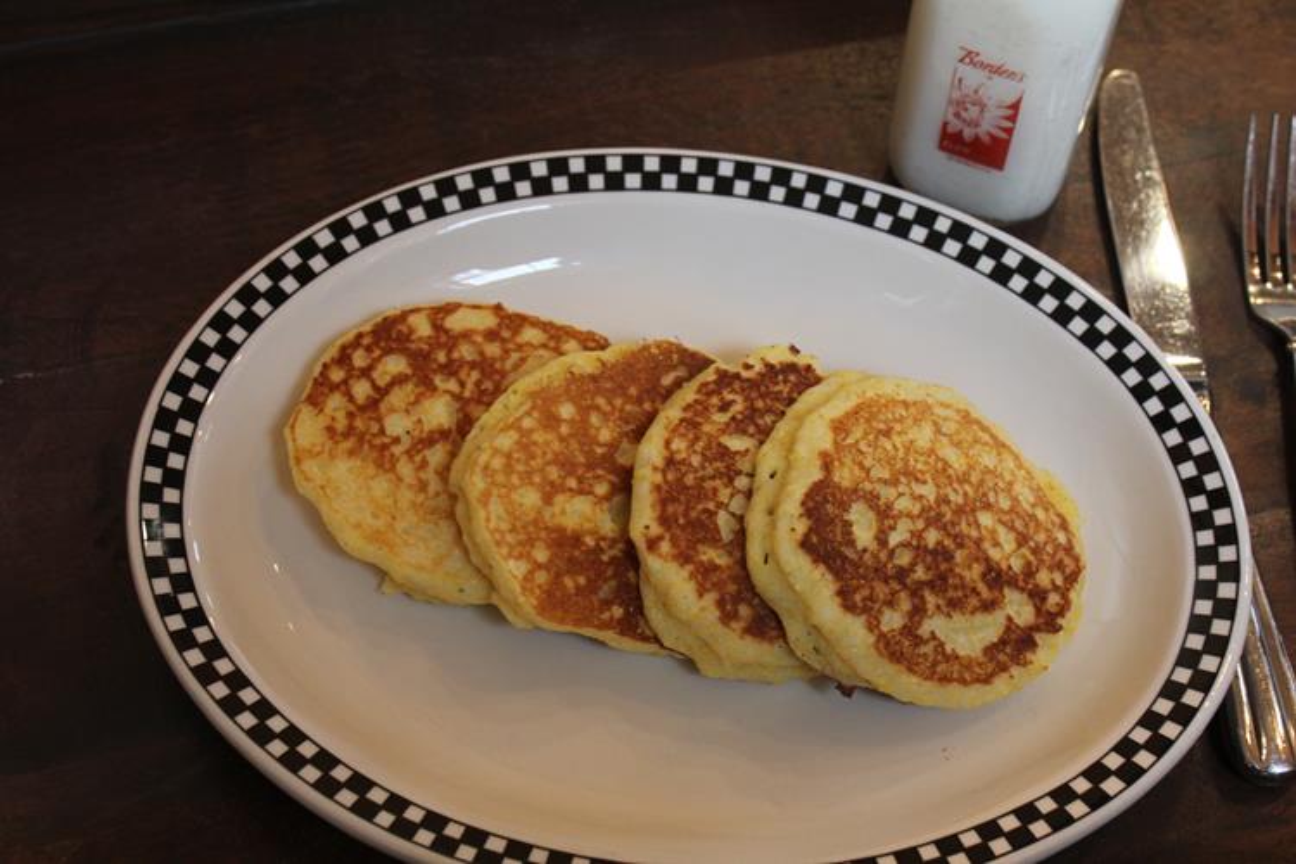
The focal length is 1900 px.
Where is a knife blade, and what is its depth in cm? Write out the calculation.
Location: (1146, 228)
Edges: (1108, 73), (1208, 408)
Apparent span = √((1208 - 1108)² + (408 - 73)²) = 350 px
Actual span ≈ 10.9 cm
Distance = focal length · actual span / apparent span = 1900 · 10.9 / 350 = 59.2 cm
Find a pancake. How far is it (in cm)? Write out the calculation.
Location: (714, 514)
Edges: (704, 673), (721, 365)
Apparent span = √((721 - 704)² + (673 - 365)²) = 308 px
Actual span ≈ 7.7 cm
Distance = focal length · actual span / apparent span = 1900 · 7.7 / 308 = 47.5 cm
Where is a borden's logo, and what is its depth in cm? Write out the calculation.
Location: (982, 109)
Edges: (977, 163), (985, 57)
Apparent span = √((985 - 977)² + (163 - 57)²) = 106 px
Actual span ≈ 3.1 cm
Distance = focal length · actual span / apparent span = 1900 · 3.1 / 106 = 55.6 cm
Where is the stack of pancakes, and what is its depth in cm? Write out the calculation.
Location: (693, 503)
Edges: (292, 413), (1080, 586)
Apparent span = √((1080 - 292)² + (586 - 413)²) = 807 px
Actual span ≈ 20.6 cm
Distance = focal length · actual span / apparent span = 1900 · 20.6 / 807 = 48.5 cm
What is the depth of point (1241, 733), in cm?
48.6
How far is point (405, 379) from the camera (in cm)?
51.2
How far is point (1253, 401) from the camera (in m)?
0.564
